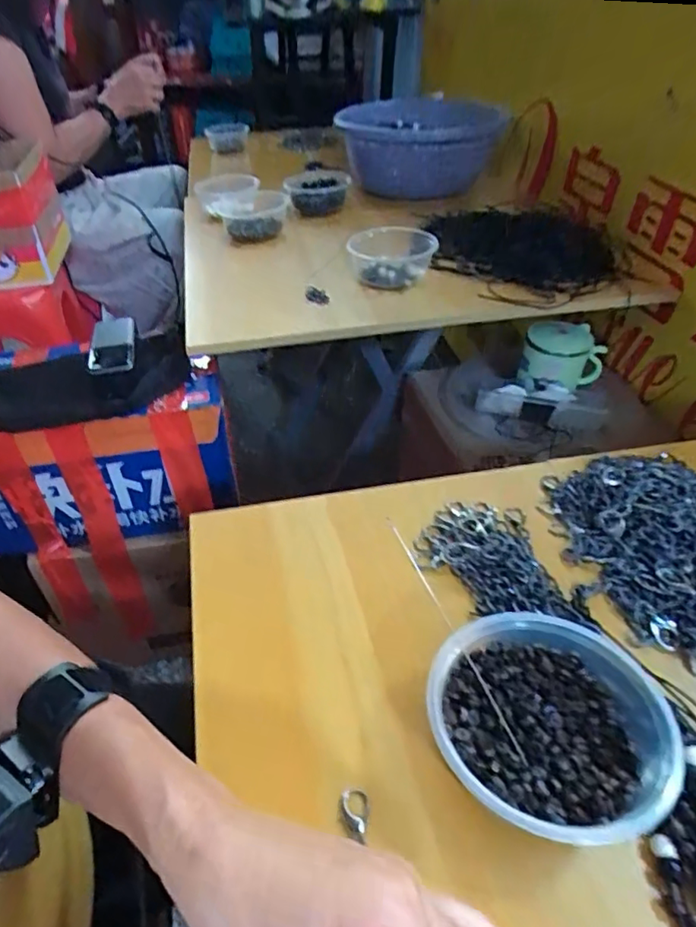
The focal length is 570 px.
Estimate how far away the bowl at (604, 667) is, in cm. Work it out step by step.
Opposite edges: (431, 732), (681, 734)
Actual size ≈ 12.8 cm
Size in pixels = √((681 − 431)² + (734 − 732)²) = 250 px
Distance = focal length × actual size ÷ size in pixels = 570 × 12.8 ÷ 250 = 29.2 cm
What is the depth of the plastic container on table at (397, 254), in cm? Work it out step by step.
Opposite edges: (345, 247), (439, 247)
Actual size ≈ 12.4 cm
Size in pixels = 439 − 345 = 94 px
Distance = focal length × actual size ÷ size in pixels = 570 × 12.4 ÷ 94 = 75.2 cm
